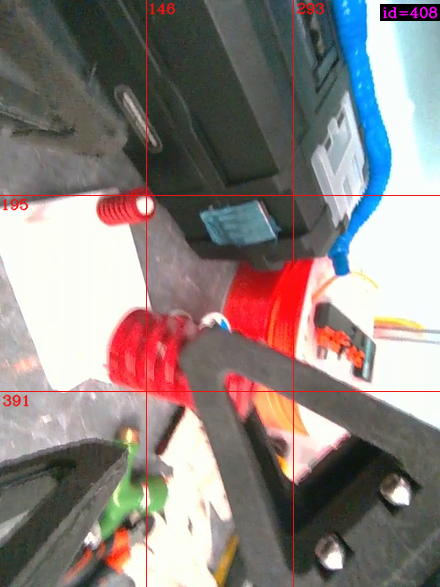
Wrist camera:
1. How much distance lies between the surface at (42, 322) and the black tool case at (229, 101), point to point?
23.5 centimetres.
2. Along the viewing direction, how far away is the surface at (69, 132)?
9.3 centimetres.
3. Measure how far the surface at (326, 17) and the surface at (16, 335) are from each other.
40.3 centimetres.
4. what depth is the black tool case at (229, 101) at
26.7 centimetres.
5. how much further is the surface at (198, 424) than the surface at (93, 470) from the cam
38.3 centimetres.
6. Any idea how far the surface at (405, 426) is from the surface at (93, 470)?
7.8 centimetres.
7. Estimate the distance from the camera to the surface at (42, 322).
30.4 centimetres.
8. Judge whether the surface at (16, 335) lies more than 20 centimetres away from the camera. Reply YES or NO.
YES.
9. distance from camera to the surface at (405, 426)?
8.5 centimetres.
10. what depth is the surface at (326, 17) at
33.1 centimetres.
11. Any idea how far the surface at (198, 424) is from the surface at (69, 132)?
43.4 centimetres.
